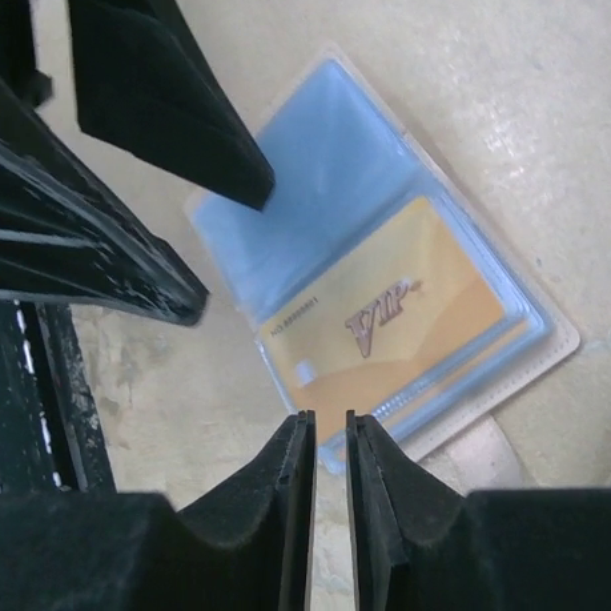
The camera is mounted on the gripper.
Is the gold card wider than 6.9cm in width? no
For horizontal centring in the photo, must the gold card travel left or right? left
